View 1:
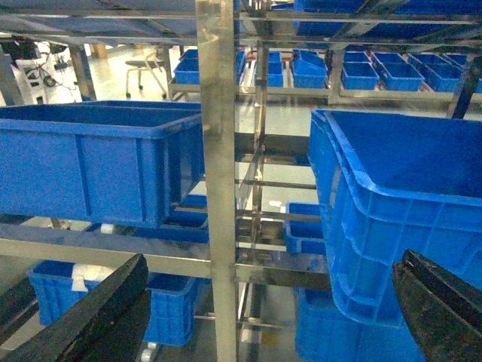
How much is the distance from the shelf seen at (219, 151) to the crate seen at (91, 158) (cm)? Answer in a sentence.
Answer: Taking depth into account, the shelf seen at (219, 151) and the crate seen at (91, 158) are 25.1 centimeters apart.
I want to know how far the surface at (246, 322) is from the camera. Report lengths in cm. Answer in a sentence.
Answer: From where the picture was taken, the surface at (246, 322) is about 92.3 centimeters away.
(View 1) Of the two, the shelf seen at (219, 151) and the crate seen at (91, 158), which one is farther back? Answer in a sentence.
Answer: Depth comparison of the shelf seen at (219, 151) and the crate seen at (91, 158): the farther is the crate.
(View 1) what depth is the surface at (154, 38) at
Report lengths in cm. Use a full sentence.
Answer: The camera's distance to the surface at (154, 38) comes out to 79.0 centimeters.
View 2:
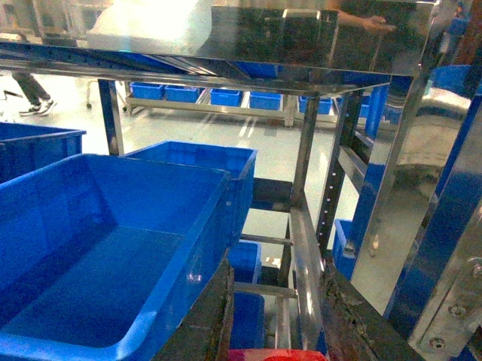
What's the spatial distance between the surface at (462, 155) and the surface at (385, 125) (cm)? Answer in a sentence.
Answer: Measured in 3D, the distance from the surface at (462, 155) to the surface at (385, 125) is 9.9 centimeters.
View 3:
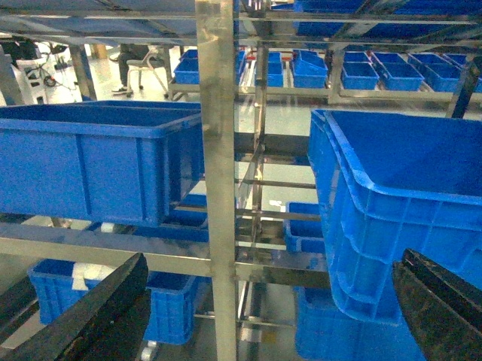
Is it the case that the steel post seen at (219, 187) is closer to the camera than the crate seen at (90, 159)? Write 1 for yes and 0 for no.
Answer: 1
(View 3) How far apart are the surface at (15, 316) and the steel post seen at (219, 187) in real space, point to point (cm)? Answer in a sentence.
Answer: The distance separating the surface at (15, 316) and the steel post seen at (219, 187) is roughly 86.5 centimeters.
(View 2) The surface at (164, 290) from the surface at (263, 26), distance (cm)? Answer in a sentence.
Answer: Measured in 3D, the distance from the surface at (164, 290) to the surface at (263, 26) is 23.1 centimeters.
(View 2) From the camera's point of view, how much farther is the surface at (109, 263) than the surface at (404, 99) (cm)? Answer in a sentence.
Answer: Seen from the camera, the surface at (109, 263) lies further off than the surface at (404, 99) by about 38.3 centimeters.
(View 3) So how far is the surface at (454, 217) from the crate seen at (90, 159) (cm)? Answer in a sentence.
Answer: As the crow flies, the surface at (454, 217) to the crate seen at (90, 159) is 49.8 centimeters.
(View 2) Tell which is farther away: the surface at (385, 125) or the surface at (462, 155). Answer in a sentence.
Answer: Of the surface at (385, 125) and the surface at (462, 155), the one farther from the camera is the surface at (462, 155).
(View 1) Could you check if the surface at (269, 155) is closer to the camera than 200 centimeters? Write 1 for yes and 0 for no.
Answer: 1
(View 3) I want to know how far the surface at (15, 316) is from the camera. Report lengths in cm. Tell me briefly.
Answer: The surface at (15, 316) is at a depth of 85.8 centimeters.
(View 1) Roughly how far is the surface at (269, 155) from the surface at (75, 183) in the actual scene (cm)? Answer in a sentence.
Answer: The actual distance between the surface at (269, 155) and the surface at (75, 183) is close to 73.3 centimeters.
